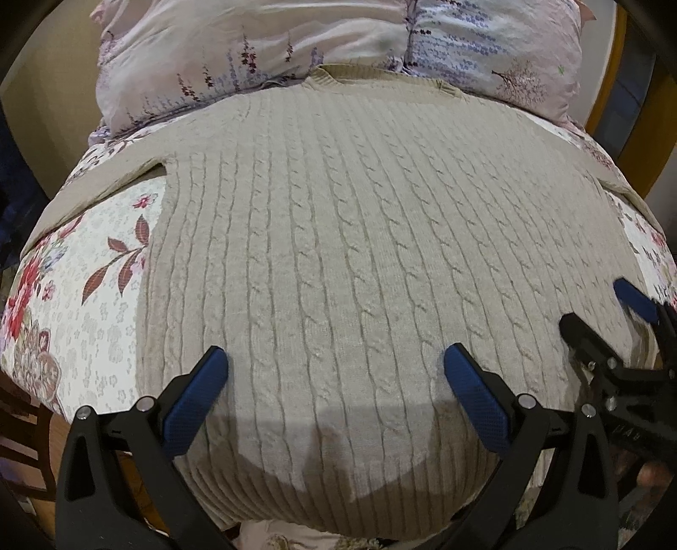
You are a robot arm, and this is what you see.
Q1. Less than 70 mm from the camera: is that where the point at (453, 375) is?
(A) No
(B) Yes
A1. A

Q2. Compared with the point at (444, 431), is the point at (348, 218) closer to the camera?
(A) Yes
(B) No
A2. B

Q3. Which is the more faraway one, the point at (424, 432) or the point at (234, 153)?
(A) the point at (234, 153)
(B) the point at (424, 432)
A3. A

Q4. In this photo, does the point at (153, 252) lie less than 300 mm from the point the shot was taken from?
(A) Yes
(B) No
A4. A

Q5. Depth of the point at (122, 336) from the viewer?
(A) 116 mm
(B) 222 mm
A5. A

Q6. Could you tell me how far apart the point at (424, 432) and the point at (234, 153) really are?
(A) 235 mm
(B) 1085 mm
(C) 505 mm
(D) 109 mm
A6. A

